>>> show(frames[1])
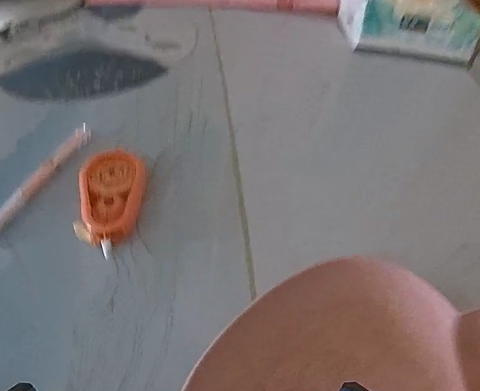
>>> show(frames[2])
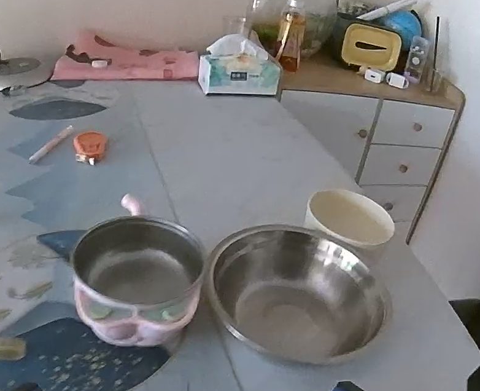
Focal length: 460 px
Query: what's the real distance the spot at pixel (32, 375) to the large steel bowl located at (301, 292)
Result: 301mm
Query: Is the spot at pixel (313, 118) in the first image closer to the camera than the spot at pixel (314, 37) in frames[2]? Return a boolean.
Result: true
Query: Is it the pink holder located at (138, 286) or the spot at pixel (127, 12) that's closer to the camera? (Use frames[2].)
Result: the pink holder located at (138, 286)
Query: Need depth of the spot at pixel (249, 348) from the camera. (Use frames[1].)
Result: 245mm
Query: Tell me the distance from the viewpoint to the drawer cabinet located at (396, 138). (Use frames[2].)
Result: 1248mm
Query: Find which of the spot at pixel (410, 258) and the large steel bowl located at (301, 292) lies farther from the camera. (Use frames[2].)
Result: the spot at pixel (410, 258)
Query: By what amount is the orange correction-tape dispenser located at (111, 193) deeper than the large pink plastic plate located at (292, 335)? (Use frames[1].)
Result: 69mm
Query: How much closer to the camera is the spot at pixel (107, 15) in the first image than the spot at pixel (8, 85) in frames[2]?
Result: 344mm
